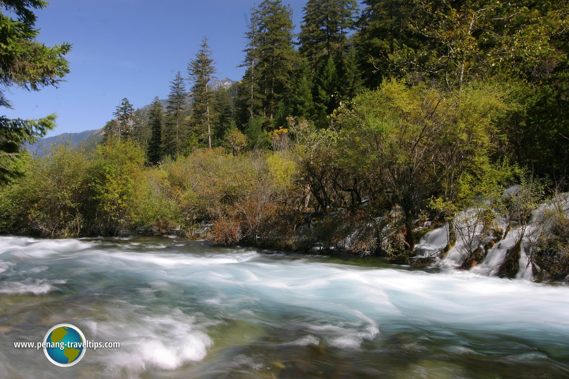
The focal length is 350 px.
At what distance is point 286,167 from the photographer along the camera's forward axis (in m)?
21.2

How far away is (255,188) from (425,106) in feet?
29.6

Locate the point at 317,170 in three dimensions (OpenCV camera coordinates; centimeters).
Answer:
(155, -90, 1642)

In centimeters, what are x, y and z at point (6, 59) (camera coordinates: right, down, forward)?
(-804, -378, 1023)

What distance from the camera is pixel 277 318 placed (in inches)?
292

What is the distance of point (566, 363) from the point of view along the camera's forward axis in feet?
18.0

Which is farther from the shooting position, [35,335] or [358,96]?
[358,96]

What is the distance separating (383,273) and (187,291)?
20.3ft

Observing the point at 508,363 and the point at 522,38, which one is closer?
the point at 508,363

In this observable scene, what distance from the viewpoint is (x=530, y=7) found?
20047 millimetres

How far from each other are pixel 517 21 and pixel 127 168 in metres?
20.6

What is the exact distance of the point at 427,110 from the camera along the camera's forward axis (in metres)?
12.7

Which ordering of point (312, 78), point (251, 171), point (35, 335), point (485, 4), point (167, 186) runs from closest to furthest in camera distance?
point (35, 335) < point (485, 4) < point (251, 171) < point (167, 186) < point (312, 78)

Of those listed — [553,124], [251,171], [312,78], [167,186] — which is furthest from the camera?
[312,78]

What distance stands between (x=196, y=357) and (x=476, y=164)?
444 inches

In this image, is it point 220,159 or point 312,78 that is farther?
point 312,78

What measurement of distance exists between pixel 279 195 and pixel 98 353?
1372cm

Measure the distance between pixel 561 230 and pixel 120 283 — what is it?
12.2 metres

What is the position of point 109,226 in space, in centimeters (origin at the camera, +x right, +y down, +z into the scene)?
(-961, 204, 1942)

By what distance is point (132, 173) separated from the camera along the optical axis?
19.3m

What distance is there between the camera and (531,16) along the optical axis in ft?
49.6

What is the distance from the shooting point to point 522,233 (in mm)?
10633

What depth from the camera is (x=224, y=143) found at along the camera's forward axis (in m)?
47.1
